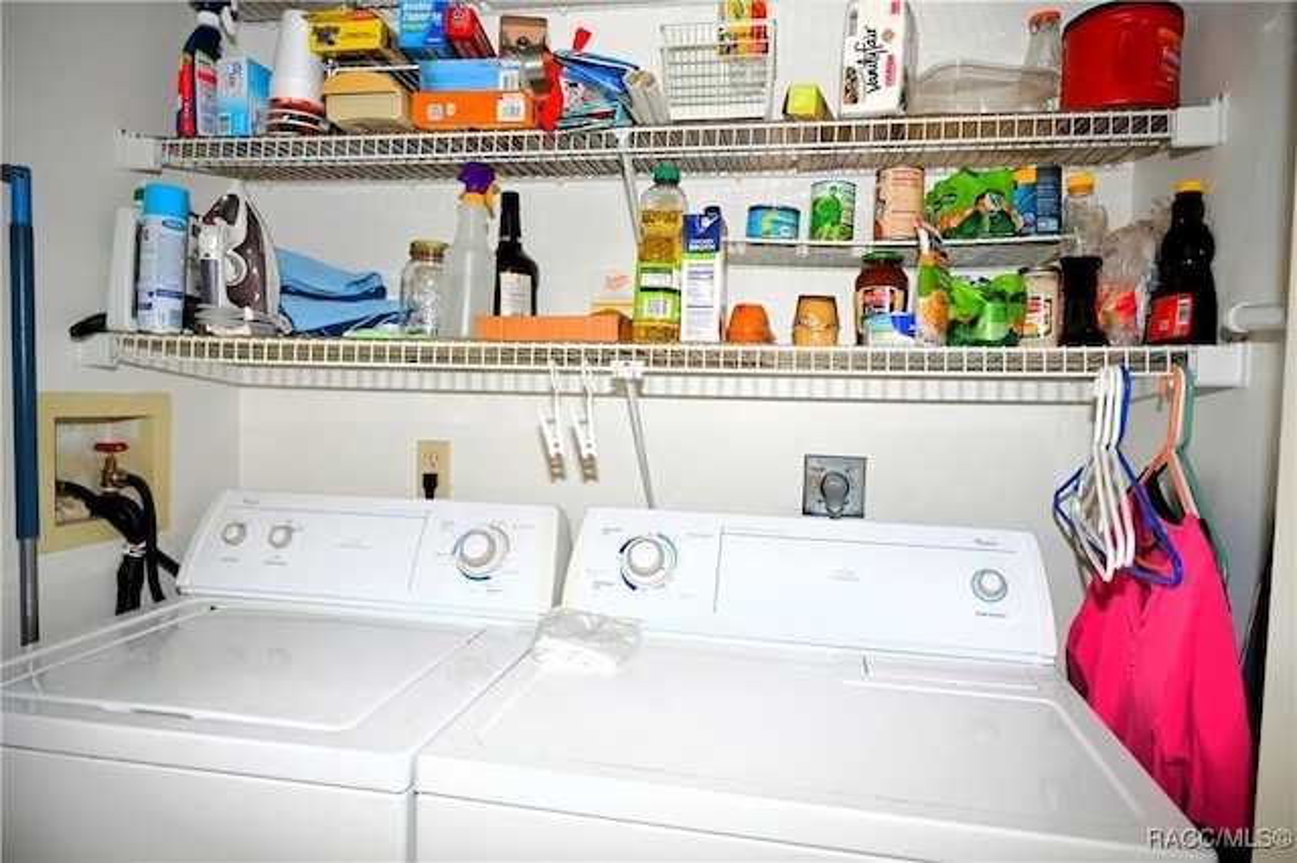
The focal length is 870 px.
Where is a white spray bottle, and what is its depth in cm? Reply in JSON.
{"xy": [471, 256], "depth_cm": 140.0}
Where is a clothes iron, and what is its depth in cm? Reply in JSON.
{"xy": [238, 270], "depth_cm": 135.8}
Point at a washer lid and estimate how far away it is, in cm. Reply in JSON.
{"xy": [254, 669], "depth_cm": 109.4}
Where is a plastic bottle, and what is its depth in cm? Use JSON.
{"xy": [659, 260], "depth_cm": 129.8}
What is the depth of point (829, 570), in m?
1.239
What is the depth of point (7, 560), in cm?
121.4
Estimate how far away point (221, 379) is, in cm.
160.5
